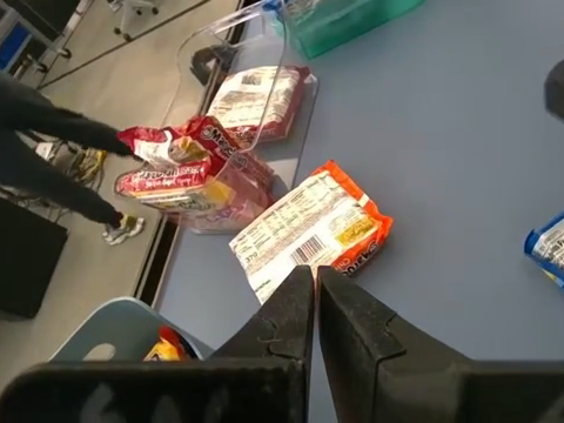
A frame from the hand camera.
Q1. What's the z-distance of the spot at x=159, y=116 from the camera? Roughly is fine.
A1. 2.56 metres

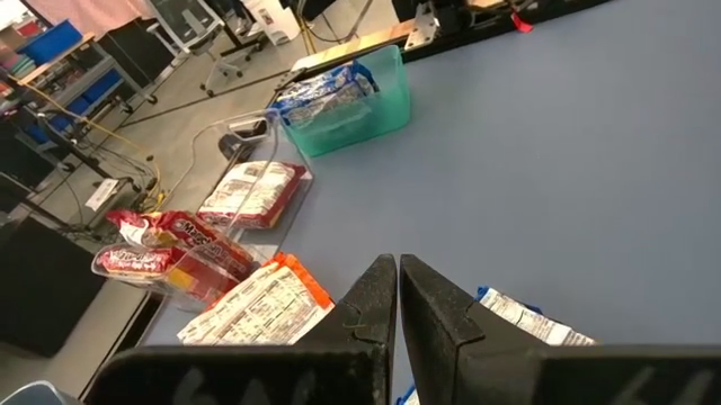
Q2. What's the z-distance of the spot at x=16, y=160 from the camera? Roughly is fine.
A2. 3.43 metres

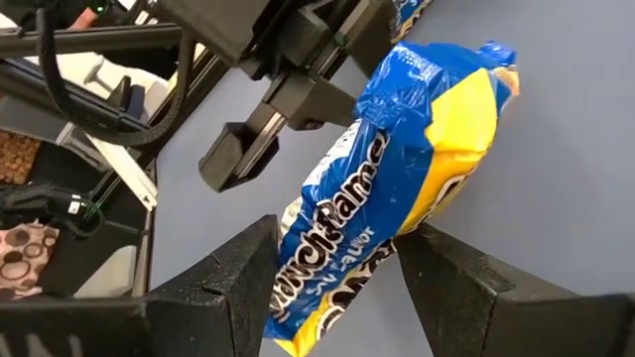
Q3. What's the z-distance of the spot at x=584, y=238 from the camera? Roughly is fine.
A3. 0.12 metres

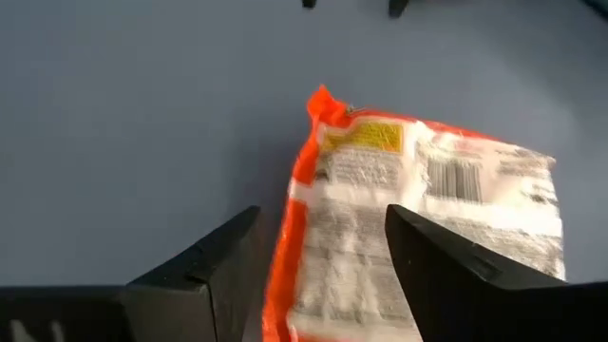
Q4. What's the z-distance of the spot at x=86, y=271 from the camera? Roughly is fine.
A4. 0.13 metres

